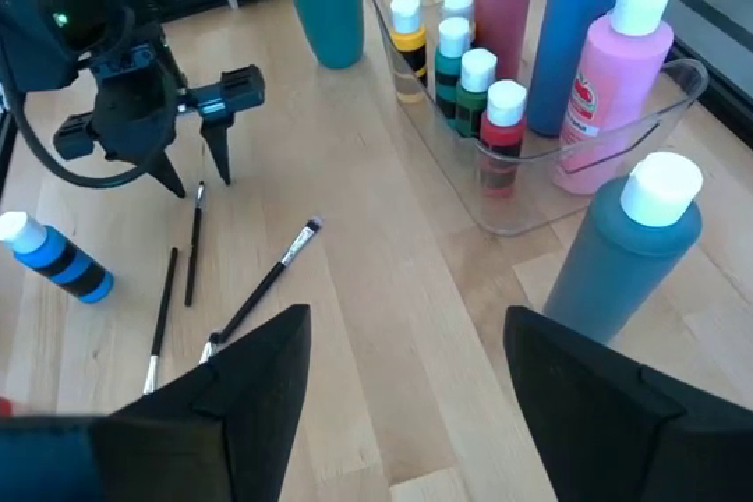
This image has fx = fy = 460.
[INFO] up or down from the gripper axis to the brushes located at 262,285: Down.
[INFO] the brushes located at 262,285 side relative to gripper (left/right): Left.
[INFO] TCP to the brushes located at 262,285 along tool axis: 25 centimeters.
